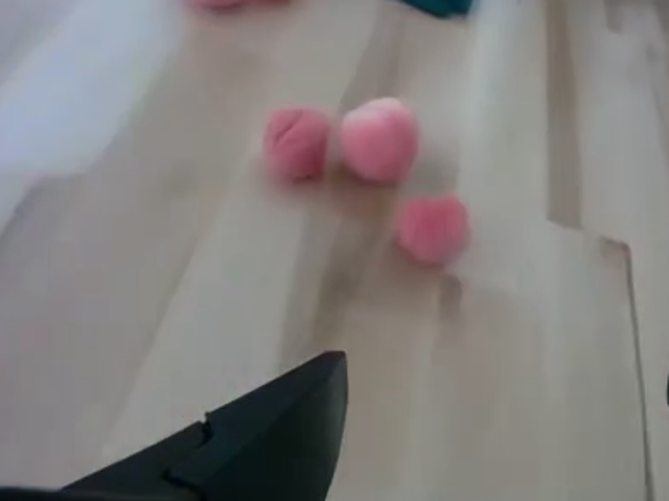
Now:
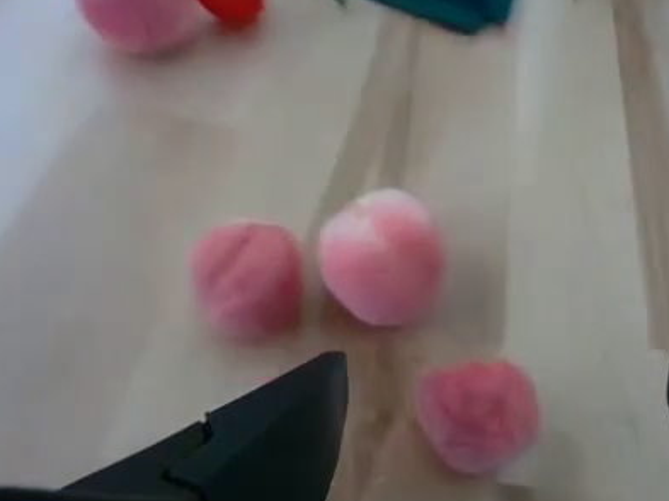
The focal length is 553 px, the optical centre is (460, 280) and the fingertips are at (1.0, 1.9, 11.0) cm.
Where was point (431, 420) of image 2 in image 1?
[405, 227]
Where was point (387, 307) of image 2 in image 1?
[380, 167]
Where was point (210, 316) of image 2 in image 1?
[271, 162]
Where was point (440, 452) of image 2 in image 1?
[409, 249]
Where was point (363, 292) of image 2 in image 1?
[366, 155]
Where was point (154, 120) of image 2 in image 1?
[224, 49]
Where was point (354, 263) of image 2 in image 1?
[364, 135]
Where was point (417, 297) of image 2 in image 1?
[400, 163]
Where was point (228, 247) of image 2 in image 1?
[288, 121]
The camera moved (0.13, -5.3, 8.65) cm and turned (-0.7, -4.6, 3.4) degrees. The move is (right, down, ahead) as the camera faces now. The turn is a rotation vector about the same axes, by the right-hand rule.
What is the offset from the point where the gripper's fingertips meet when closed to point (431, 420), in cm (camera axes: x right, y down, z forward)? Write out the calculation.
Same point in image 1: (405, 227)
Lens distortion: small
Corrected for the turn = (405, 227) rotated by (0.7, 4.6, -3.4) degrees = (446, 222)
Shift in y = 222 - 420 = -198 px
Pixels from centre = 222 - 280 = -58 px
Depth = (focal length × move down - pixels from centre × move ahead) / shift = (553 × (-5.3) - (-58) × 8.65) / (-198) = (-2930.9 - (-501.7)) / (-198) = -2429.2 / (-198) = 12.3 cm
Right of the camera = (x - centre x) × depth / focal length = (431 - 460) × 12.3 / 553 = -0.6 cm
Down from the camera = (y - centre y) × depth / focal length = (420 - 280) × 12.3 / 553 = 3.1 cm
From the fingertips = (right, down, depth) - fingertips = (-0.6, 3.1, 12.3) - (1.0, 1.9, 11.0) = (-1.6, 1.2, 1.3) cm
Between the fingers? maybe
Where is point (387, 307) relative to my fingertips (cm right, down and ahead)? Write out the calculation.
Same point in image 1: (380, 167)
Lens distortion: small
Corrected for the turn = (380, 167) rotated by (0.7, 4.6, -3.4) degrees = (418, 165)
Shift in y = 165 - 307 = -142 px
Pixels from centre = 165 - 280 = -115 px
Depth = (focal length × move down - pixels from centre × move ahead) / shift = (553 × (-5.3) - (-115) × 8.65) / (-142) = (-2930.9 - (-994.75)) / (-142) = -1936.15 / (-142) = 13.6 cm
Right of the camera = (x - centre x) × depth / focal length = (387 - 460) × 13.6 / 553 = -1.8 cm
Down from the camera = (y - centre y) × depth / focal length = (307 - 280) × 13.6 / 553 = 0.7 cm
From the fingertips = (right, down, depth) - fingertips = (-1.8, 0.7, 13.6) - (1.0, 1.9, 11.0) = (-2.8, -1.2, 2.6) cm
Between the fingers? no
